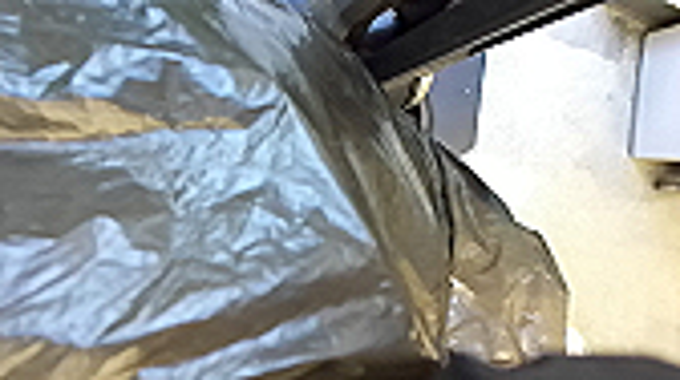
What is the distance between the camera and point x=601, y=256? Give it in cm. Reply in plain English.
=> The z-distance from the camera to point x=601, y=256 is 130.5 centimetres.
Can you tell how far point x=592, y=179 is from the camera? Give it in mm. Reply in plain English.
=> Point x=592, y=179 sits 1250 millimetres from the camera.
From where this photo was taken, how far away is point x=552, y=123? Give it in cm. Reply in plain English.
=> Measured from the camera, point x=552, y=123 is 113.0 centimetres away.
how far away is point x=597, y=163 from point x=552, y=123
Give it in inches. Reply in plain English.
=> From point x=552, y=123 to point x=597, y=163 it is 11.0 inches.
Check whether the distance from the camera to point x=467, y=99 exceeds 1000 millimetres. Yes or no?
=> No
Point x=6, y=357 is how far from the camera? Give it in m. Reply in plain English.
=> The distance between the lens and point x=6, y=357 is 0.084 metres.
